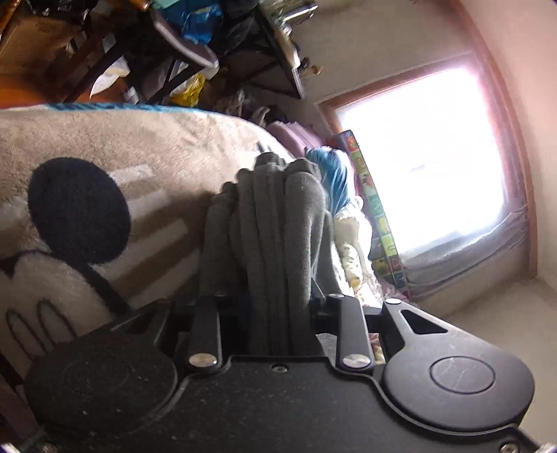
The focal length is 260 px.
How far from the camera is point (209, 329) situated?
75 mm

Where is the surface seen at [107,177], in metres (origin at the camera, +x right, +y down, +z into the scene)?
(-0.102, -0.028, 0.128)

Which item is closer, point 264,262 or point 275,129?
point 264,262

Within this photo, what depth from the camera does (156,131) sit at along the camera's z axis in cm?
21.6

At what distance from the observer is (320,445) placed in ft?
0.117

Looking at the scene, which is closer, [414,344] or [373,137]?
[414,344]

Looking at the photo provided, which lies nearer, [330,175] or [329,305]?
[329,305]

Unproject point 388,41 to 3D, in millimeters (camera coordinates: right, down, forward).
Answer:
(862, -1459, 1550)

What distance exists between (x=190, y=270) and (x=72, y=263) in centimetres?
8.3

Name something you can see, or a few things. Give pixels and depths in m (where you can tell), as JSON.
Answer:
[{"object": "tan blanket", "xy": [146, 146], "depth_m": 0.184}, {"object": "blown-out bright window", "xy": [421, 156]}, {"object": "grey garment", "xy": [274, 223], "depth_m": 0.134}, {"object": "colourful strip", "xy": [374, 216], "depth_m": 1.903}]

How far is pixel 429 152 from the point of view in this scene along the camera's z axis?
183.4 cm

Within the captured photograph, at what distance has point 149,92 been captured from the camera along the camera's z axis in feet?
3.371

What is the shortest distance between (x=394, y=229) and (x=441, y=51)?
1617mm

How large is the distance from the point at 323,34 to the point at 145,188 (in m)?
2.107

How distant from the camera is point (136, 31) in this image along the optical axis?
51.3 centimetres

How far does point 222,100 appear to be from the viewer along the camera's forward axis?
152.4 centimetres

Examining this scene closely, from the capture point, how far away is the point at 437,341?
6.2 cm

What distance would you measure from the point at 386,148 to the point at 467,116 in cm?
87.8
